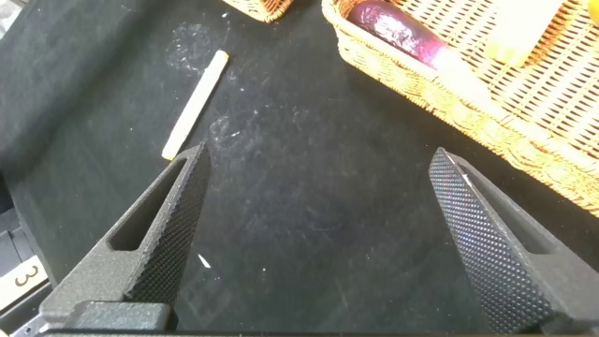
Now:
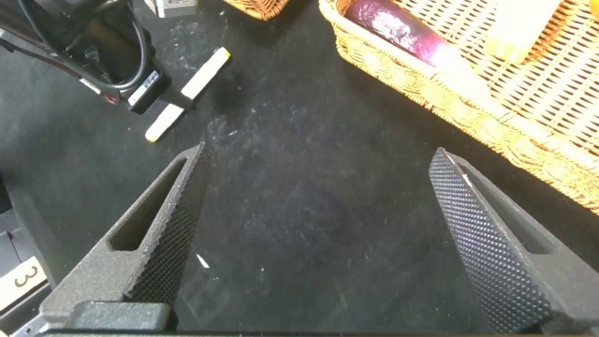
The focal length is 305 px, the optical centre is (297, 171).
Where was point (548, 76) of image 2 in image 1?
[548, 79]
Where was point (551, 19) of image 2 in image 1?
[551, 23]
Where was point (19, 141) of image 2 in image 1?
[21, 141]
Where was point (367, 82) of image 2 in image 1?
[369, 84]
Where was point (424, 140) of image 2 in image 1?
[425, 142]
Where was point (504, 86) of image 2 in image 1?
[504, 89]
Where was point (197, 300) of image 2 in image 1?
[199, 299]
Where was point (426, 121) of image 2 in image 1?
[427, 123]
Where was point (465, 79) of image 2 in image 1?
[466, 81]
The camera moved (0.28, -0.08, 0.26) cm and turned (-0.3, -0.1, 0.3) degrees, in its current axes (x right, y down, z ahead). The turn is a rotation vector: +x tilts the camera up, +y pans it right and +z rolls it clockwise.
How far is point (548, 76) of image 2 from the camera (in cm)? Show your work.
Match in image 1: (548, 79)
Lens distortion: small
Without the rotation = (548, 79) rotated by (0.3, 0.1, -0.3) degrees = (549, 76)
Disparity in x = 549 − 548 = 1 px, too small to triangulate
Depth by eye ≈ 25.0 cm
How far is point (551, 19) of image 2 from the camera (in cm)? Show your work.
Match in image 1: (551, 23)
Lens distortion: small
Without the rotation = (551, 23) rotated by (0.3, 0.1, -0.3) degrees = (552, 19)
Disparity in x = 552 − 551 = 1 px, too small to triangulate
Depth by eye ≈ 25.8 cm
